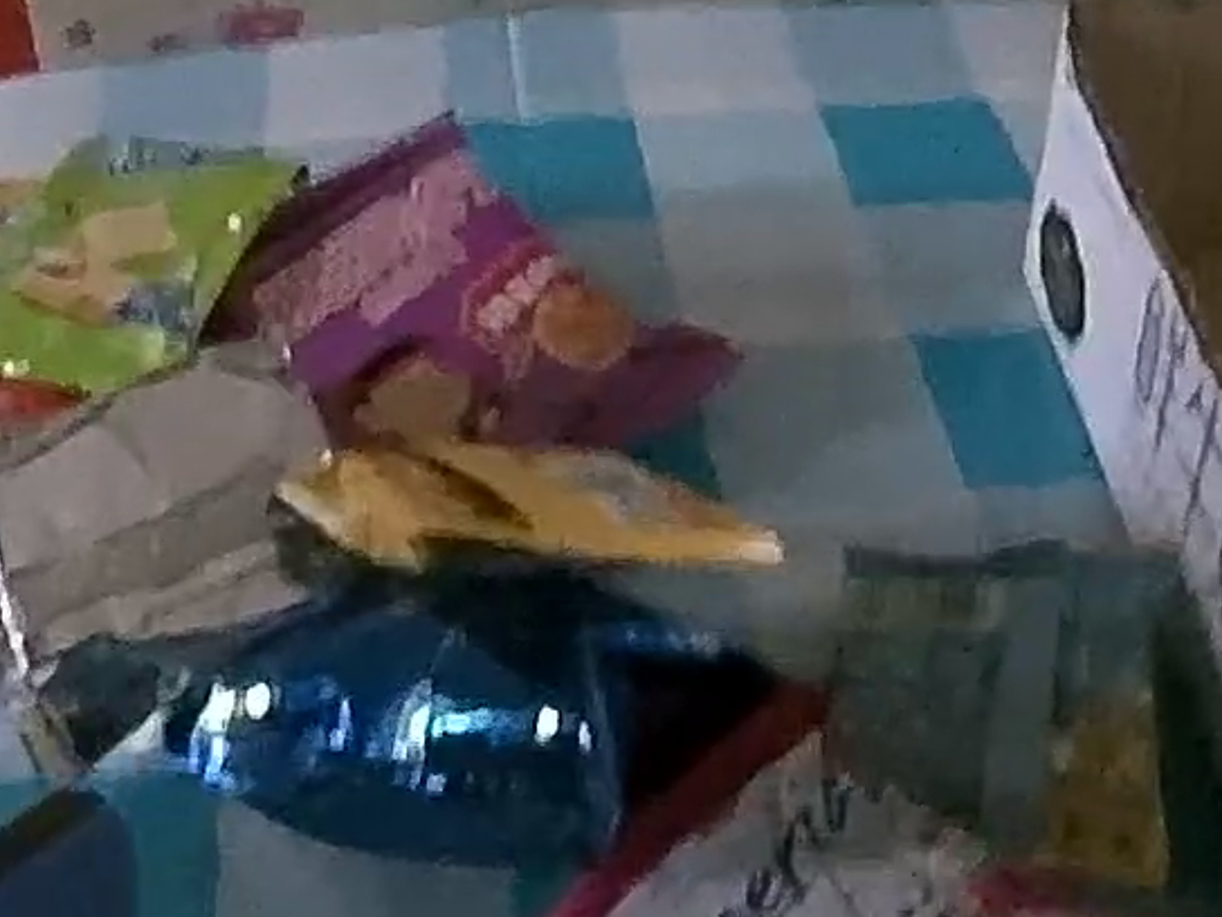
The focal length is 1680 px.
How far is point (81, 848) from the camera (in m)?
0.113
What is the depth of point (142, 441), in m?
0.318
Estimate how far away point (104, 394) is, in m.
0.323
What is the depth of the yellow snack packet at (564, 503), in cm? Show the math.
Physical size ≈ 7.8 cm
Edges: (288, 505), (715, 502)
Size in the image = √((715 - 288)² + (505 - 502)²) = 427 px
Depth = focal length · physical size / size in the image = 1680 · 7.8 / 427 = 30.7 cm
